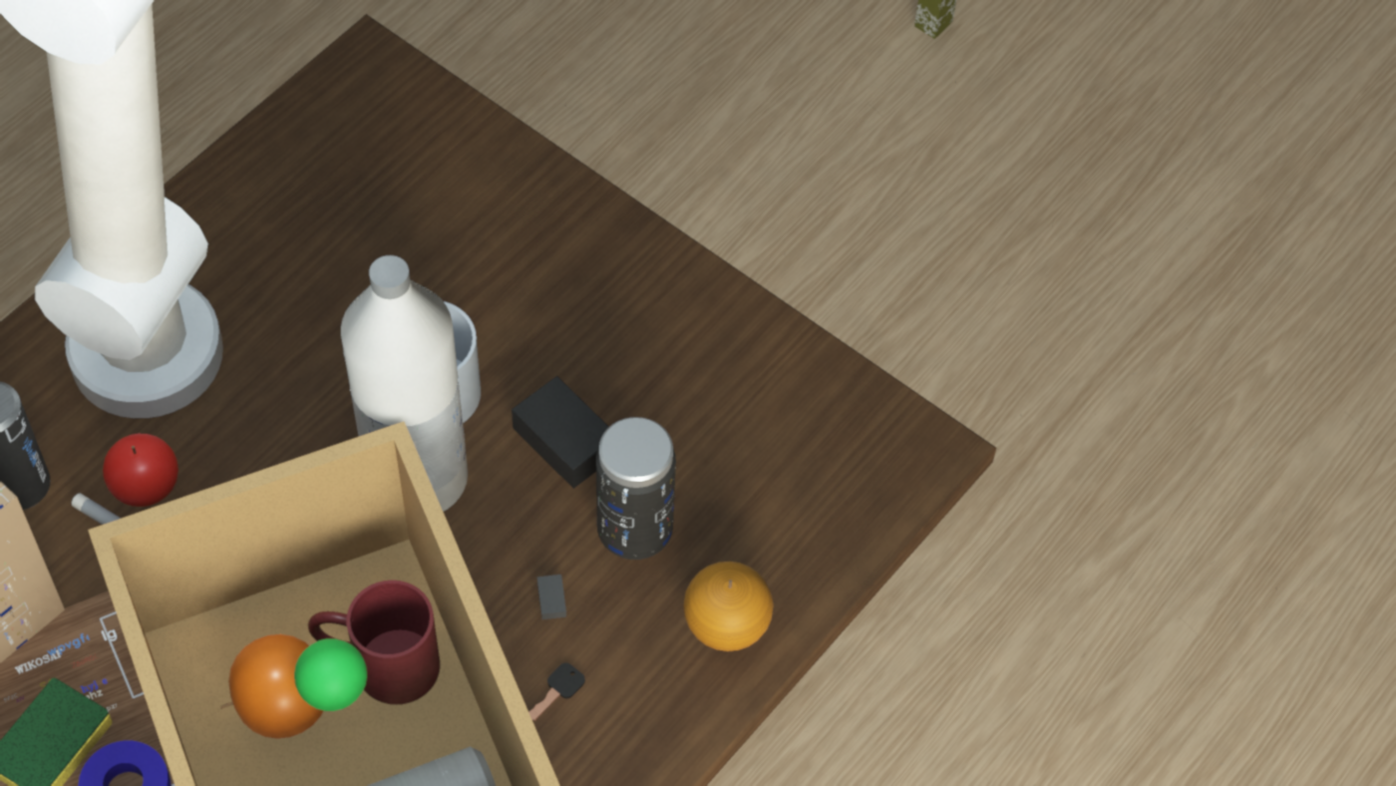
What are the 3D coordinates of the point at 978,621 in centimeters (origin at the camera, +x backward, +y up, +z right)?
(-289.4, -27.1, 33.3)

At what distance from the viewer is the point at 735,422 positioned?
2.167m

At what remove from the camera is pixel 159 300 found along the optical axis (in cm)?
204.4

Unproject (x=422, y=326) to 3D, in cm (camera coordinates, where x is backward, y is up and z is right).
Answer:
(-189.9, 5.2, -21.4)

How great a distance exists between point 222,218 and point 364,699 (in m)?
0.515

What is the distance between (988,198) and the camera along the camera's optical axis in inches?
126.88

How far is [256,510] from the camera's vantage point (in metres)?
1.951

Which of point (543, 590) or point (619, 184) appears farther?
point (619, 184)

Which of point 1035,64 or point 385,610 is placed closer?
point 385,610

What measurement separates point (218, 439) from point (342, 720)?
0.976 feet

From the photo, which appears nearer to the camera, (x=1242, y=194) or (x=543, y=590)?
(x=543, y=590)

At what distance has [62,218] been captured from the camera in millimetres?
3163

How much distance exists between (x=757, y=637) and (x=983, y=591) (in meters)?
0.943

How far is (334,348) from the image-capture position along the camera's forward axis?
2.196m

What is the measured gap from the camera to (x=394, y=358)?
1.901 metres

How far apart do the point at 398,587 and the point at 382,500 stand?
0.275ft

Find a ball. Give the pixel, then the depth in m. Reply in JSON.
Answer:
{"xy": [330, 674], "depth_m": 1.895}

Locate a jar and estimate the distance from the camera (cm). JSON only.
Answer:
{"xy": [635, 488], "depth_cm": 198.8}

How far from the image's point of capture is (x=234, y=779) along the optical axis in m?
1.972
